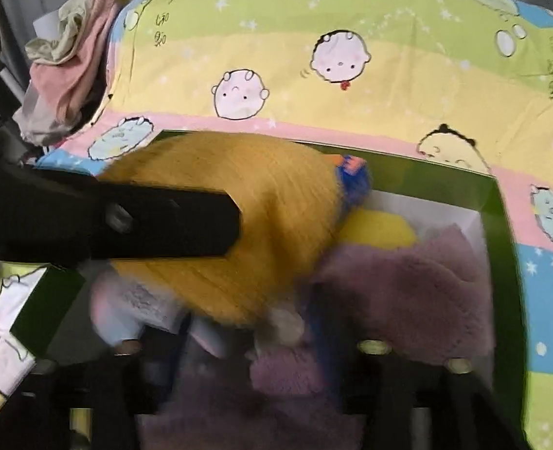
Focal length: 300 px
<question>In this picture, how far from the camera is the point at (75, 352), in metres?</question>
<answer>It's about 0.146 m away.</answer>
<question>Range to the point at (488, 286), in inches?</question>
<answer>6.1 in, roughly.</answer>
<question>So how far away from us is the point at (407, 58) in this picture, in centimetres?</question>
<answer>Around 28.8 cm.</answer>
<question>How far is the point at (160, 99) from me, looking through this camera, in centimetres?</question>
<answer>Maybe 40.5 cm.</answer>
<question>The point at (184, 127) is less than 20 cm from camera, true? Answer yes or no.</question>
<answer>no</answer>
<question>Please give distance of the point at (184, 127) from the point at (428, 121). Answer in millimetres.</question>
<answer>Just about 313 mm.</answer>
